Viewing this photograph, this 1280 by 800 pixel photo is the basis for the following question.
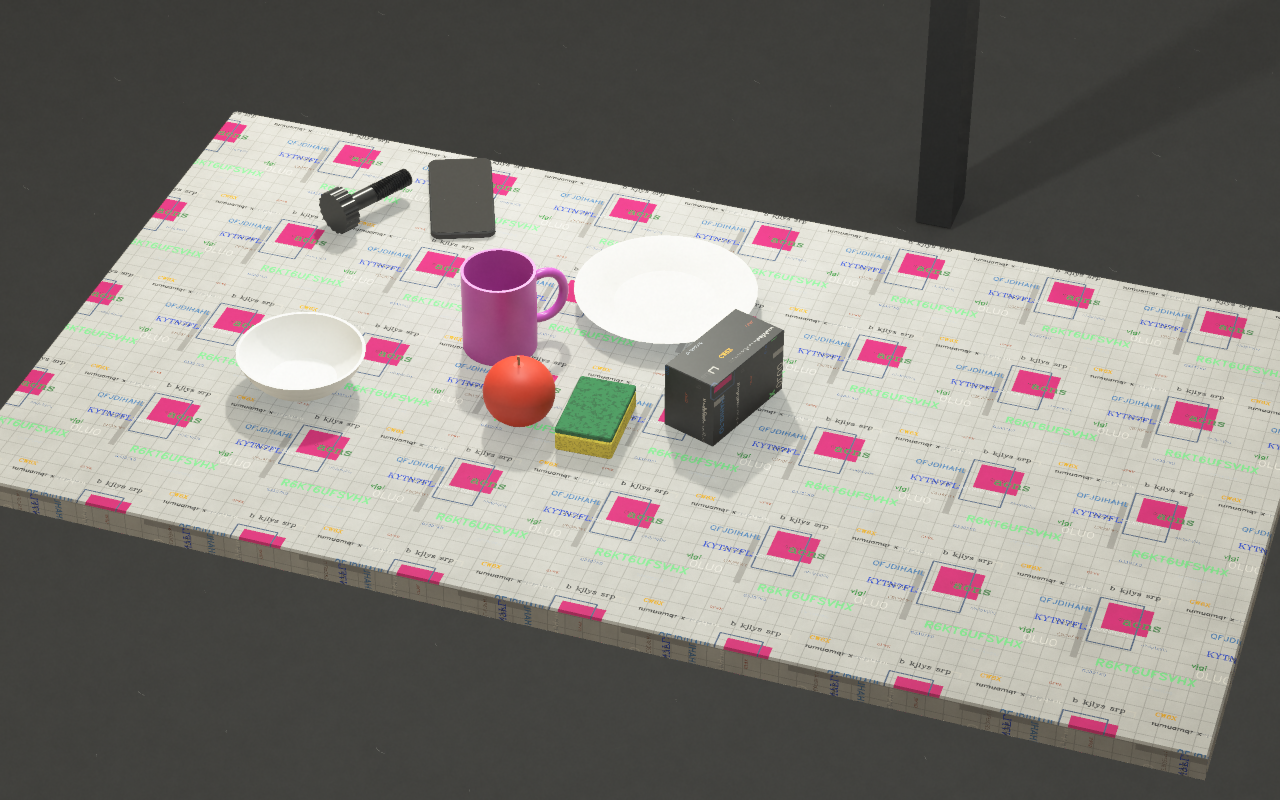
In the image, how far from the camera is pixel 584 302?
3433mm

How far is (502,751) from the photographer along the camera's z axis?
423.7 centimetres

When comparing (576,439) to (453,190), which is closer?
(576,439)

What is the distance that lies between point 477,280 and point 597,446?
25.0 centimetres

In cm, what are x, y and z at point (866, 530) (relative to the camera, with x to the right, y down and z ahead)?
(21.6, 12.4, 317.7)

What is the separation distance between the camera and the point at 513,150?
5.32m

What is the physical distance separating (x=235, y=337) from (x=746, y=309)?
0.52 metres

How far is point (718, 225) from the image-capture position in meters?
3.58

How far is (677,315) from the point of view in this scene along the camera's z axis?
3440 millimetres

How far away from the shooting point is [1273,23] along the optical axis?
18.491 feet

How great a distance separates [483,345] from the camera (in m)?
3.36

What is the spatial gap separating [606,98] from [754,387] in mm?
2201

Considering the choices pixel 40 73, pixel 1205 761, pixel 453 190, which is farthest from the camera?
pixel 40 73

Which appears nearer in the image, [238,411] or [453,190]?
[238,411]

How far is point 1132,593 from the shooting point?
3108 mm

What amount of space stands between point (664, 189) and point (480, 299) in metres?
1.93

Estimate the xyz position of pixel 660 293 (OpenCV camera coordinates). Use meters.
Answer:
(0.021, -0.111, 3.470)
